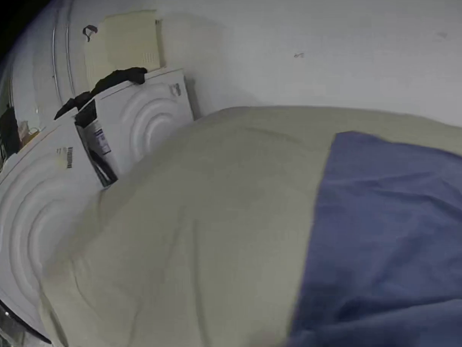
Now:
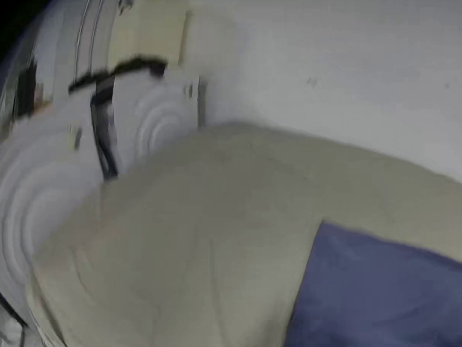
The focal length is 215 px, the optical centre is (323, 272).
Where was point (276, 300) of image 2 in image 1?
[266, 276]
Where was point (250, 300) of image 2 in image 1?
[234, 280]
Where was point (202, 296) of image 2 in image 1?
[182, 283]
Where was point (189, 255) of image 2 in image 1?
[173, 240]
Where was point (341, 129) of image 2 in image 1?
[341, 94]
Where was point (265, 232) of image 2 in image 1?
[256, 200]
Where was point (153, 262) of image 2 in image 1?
[138, 255]
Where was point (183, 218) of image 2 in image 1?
[170, 205]
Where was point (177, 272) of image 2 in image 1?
[160, 261]
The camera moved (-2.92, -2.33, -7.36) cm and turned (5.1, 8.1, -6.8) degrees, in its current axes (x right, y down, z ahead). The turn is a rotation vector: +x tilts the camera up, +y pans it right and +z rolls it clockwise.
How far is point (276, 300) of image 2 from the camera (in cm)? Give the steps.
Match in image 1: (266, 276)
Lens distortion: small
Corrected for the turn = (266, 276) rotated by (-5.1, -8.1, 6.8) degrees = (230, 287)
Disparity in x = 230 - 276 = -46 px
Pixels from centre = 230 - 323 = -93 px
Depth = (focal length × move right - pixels from centre × move ahead) / disparity = (215 × (-2.92) - (-93) × (-7.36)) / (-46) = (-627.8 - 684.48) / (-46) = -1312.28 / (-46) = 28.5 cm
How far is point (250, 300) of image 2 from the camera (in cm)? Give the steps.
Match in image 1: (234, 280)
Lens distortion: small
Corrected for the turn = (234, 280) rotated by (-5.1, -8.1, 6.8) degrees = (194, 287)
Disparity in x = 194 - 250 = -56 px
Pixels from centre = 194 - 323 = -129 px
Depth = (focal length × move right - pixels from centre × move ahead) / disparity = (215 × (-2.92) - (-129) × (-7.36)) / (-56) = (-627.8 - 949.44) / (-56) = -1577.24 / (-56) = 28.2 cm
